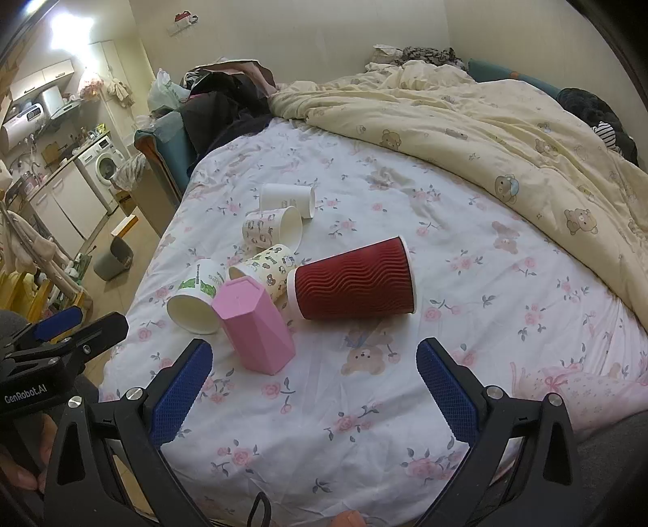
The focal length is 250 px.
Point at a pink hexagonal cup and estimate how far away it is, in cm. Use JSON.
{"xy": [254, 326], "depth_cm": 21.0}
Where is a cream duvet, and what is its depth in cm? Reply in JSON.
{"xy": [506, 134], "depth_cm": 40.7}
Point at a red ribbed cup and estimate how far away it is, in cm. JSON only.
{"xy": [354, 280], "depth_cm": 24.1}
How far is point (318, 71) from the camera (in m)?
1.201
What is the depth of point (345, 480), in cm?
16.3
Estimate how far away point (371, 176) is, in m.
0.477
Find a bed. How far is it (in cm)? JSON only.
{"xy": [365, 438], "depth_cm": 18.4}
